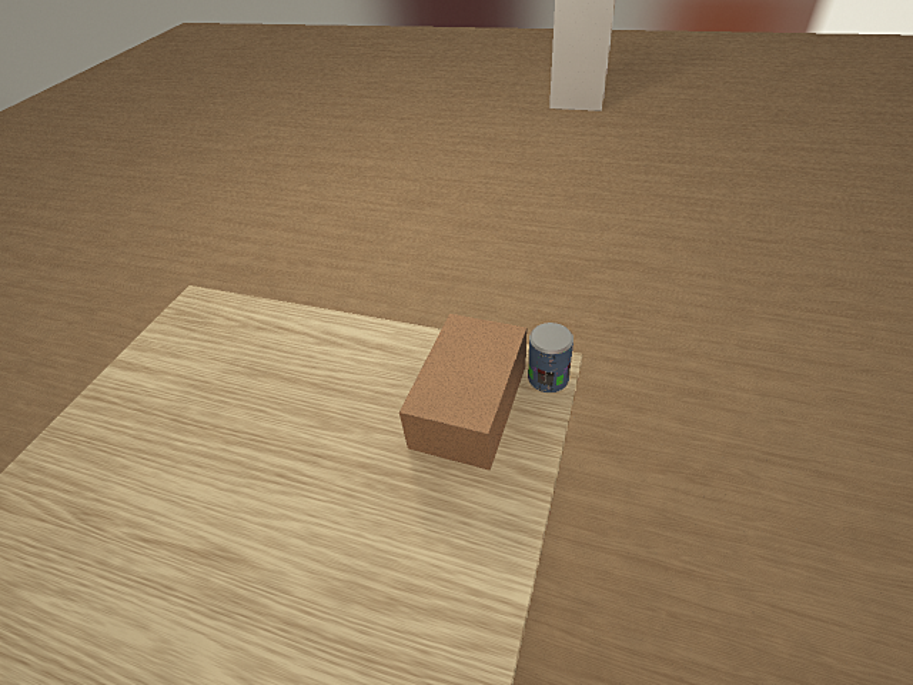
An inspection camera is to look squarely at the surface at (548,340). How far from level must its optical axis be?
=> 90 degrees
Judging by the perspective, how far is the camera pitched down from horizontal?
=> 45 degrees
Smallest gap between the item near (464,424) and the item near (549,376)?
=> 10 mm
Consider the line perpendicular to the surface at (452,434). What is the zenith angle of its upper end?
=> 90 degrees
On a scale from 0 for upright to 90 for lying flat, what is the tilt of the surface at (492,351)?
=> 90 degrees
